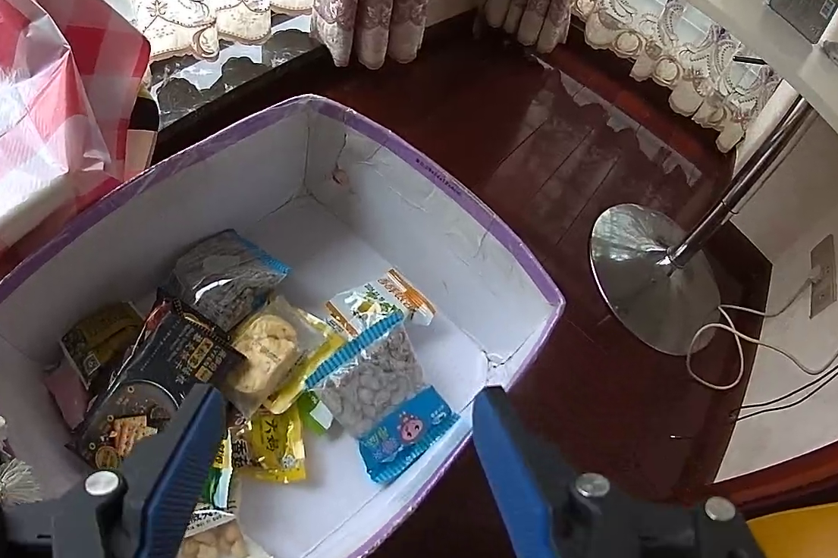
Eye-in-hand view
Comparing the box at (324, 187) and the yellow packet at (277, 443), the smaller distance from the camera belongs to the yellow packet.
